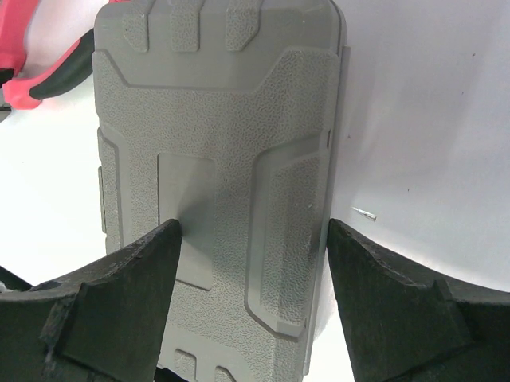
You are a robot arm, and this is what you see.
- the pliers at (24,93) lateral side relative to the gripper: left
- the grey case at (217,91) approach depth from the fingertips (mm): 33
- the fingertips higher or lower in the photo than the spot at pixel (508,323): higher
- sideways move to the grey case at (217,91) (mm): 15 left
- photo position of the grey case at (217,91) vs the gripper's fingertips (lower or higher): higher
